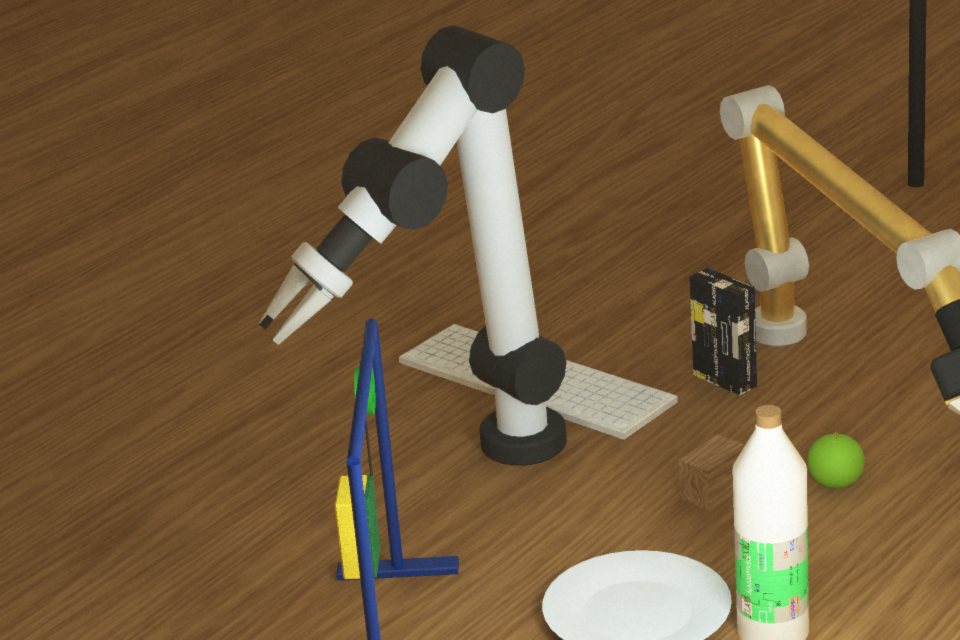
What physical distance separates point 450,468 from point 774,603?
0.638 meters

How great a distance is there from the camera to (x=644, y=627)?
9.540ft

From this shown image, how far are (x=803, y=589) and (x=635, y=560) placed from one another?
0.274m

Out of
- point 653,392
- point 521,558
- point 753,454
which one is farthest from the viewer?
point 653,392

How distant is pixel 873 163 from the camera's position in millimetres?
4139

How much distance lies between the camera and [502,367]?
323.6 centimetres

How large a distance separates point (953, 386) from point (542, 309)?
824 millimetres

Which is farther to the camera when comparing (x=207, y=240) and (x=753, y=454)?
(x=207, y=240)

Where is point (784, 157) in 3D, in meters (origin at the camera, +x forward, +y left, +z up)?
(3.386, -0.442, 0.236)

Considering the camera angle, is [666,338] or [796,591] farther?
[666,338]

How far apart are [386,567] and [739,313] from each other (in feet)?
2.207

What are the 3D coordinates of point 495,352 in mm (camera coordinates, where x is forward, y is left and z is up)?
(3246, -22, -45)

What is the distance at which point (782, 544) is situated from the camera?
2.782 meters

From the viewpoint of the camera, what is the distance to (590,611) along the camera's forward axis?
294.8 cm

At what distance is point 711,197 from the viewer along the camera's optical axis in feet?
13.322

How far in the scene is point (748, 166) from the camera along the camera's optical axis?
3480 millimetres

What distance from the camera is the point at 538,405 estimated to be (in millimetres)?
3285
